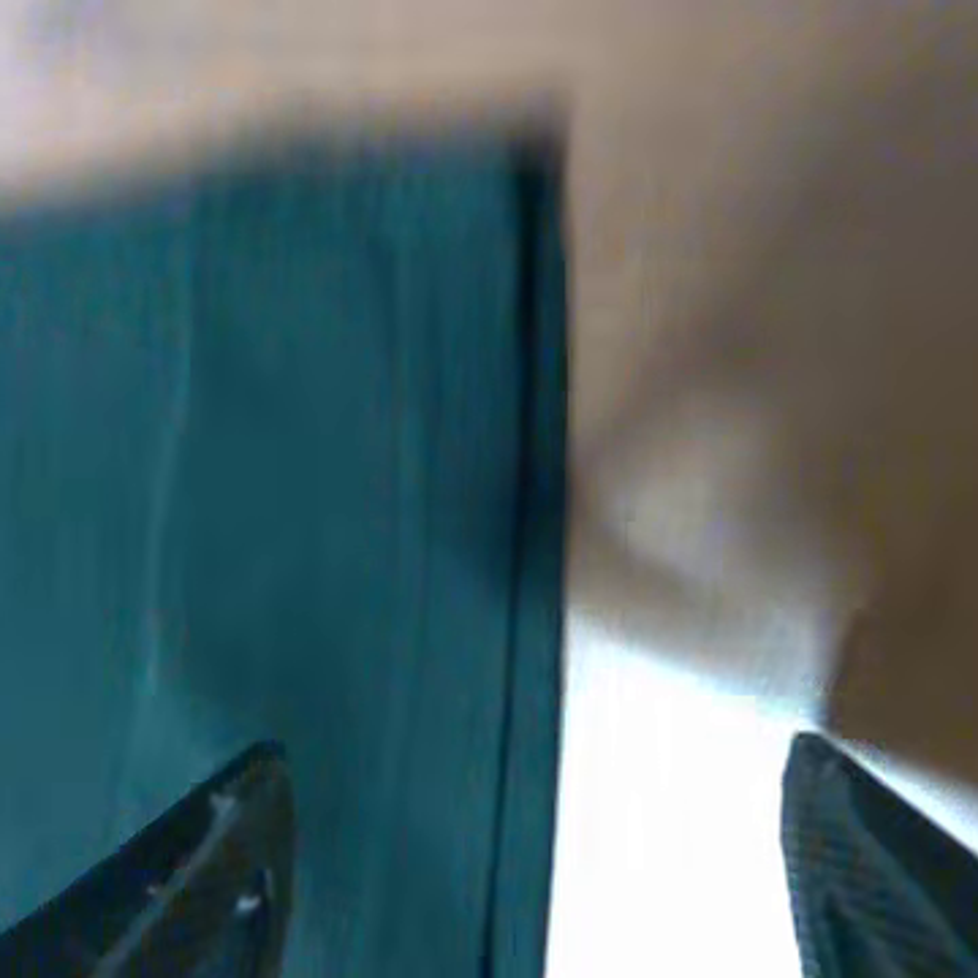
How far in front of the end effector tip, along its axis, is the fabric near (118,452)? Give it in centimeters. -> Around 7.0cm forward.
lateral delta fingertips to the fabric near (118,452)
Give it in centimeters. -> It's 7.2cm left.
